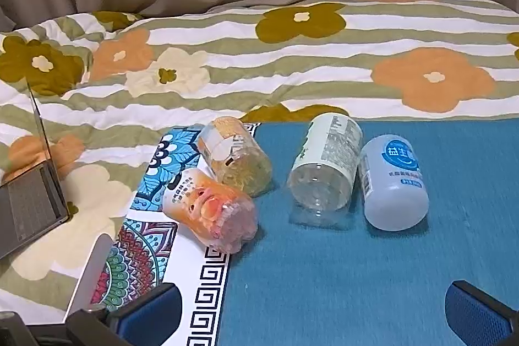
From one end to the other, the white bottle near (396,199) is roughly 9 cm.
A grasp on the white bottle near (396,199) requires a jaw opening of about 5 cm.
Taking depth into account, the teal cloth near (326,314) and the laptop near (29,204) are 72 cm apart.
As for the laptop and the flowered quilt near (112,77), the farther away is the flowered quilt.
